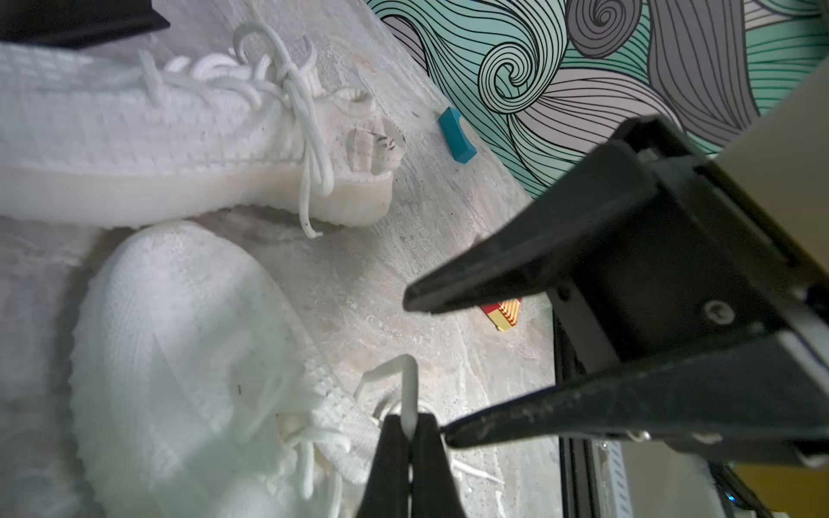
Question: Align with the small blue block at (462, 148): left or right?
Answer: Right for the small blue block at (462, 148).

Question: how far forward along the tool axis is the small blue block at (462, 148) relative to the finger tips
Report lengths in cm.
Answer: Looks like 38.9 centimetres.

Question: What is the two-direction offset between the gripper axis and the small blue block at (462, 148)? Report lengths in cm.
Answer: You'd move 7.8 centimetres to the right and 3.8 centimetres up.

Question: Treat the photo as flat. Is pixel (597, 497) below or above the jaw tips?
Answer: In the photo, pixel (597, 497) is below the jaw tips.

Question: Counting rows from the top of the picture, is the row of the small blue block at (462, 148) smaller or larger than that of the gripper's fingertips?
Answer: The row number is smaller for the small blue block at (462, 148).

